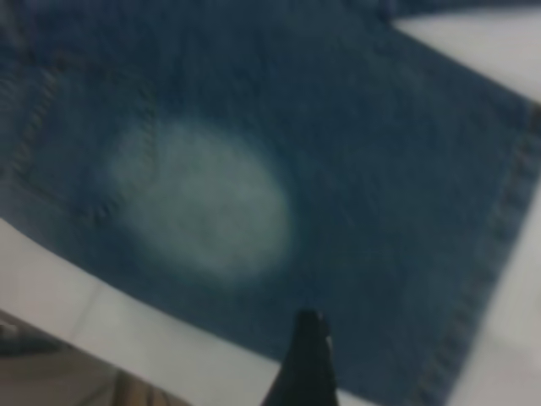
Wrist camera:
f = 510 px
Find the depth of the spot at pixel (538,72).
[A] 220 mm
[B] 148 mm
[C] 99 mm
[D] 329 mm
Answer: D
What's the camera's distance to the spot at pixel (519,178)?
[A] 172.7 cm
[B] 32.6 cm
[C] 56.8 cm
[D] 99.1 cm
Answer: B
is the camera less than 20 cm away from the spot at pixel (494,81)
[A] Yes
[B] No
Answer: B
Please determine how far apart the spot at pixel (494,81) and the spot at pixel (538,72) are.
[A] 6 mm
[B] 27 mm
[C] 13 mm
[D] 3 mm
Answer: B
